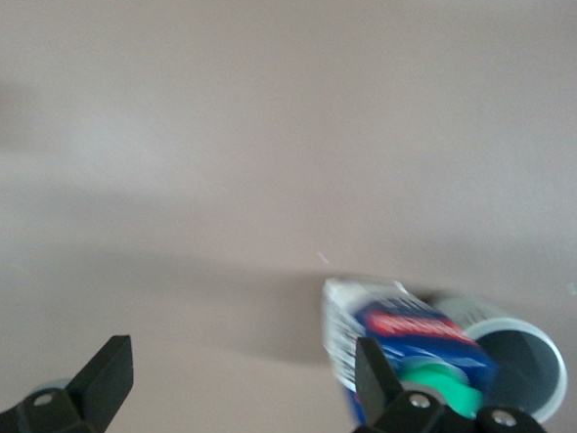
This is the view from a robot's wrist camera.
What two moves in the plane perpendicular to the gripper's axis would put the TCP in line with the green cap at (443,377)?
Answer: Move the gripper 11.4 centimetres to the right and 3.7 centimetres down.
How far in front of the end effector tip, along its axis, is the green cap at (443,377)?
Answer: 5.4 centimetres in the pointing direction.
